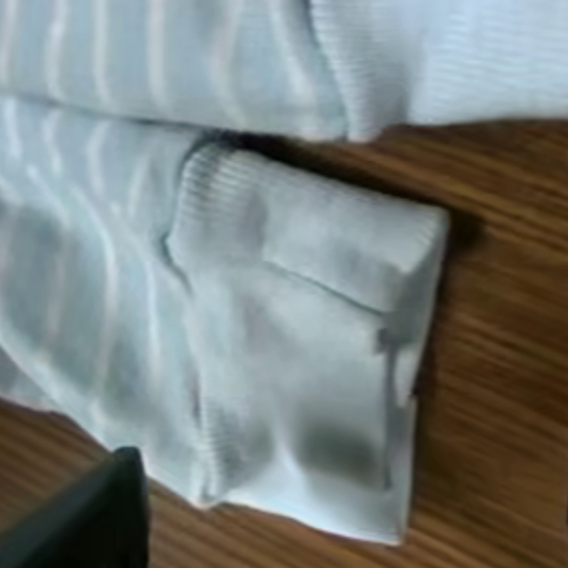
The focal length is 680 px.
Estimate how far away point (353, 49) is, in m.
0.07
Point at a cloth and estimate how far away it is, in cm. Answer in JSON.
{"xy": [9, 26], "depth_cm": 9.1}
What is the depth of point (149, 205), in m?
0.10
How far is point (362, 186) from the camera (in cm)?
9.8
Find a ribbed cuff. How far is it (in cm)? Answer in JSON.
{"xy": [305, 255], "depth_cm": 9.5}
